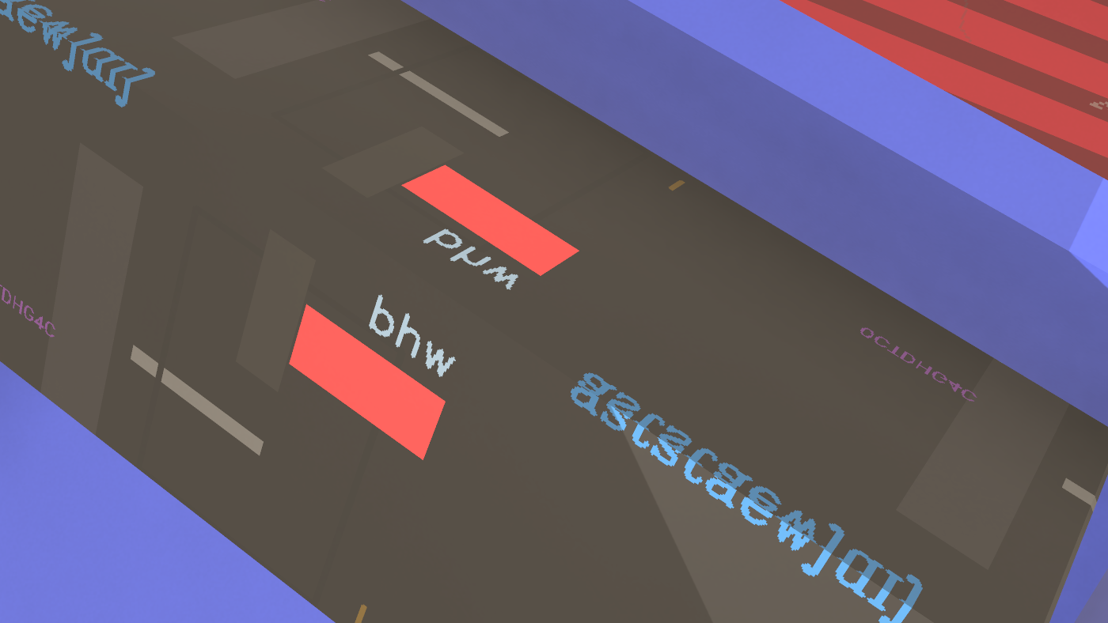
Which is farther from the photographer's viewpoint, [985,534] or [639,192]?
[639,192]

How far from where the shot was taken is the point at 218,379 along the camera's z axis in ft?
0.73

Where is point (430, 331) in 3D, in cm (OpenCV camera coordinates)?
(-1.8, 0.3, 19.4)

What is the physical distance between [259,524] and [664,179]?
9.3cm

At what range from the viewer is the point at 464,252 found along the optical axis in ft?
0.66

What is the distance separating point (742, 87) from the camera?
0.770 feet

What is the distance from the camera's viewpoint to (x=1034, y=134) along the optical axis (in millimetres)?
296

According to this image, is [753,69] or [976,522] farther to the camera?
[753,69]

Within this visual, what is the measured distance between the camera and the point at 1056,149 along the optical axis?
295 millimetres

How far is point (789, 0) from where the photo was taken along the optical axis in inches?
12.34

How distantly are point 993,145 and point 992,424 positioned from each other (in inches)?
1.76

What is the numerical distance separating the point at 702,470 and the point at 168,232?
0.10 m

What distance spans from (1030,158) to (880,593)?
0.271 ft

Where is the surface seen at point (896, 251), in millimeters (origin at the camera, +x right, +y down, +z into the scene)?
(64, -11, 254)

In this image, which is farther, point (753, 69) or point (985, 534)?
point (753, 69)

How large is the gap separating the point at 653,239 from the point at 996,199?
5.5cm

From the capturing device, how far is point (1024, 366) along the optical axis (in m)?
0.26

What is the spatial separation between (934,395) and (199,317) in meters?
0.12

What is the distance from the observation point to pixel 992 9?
0.31 m

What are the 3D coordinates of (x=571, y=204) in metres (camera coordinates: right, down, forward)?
(0.003, -0.018, 0.223)

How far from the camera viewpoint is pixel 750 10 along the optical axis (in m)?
0.23
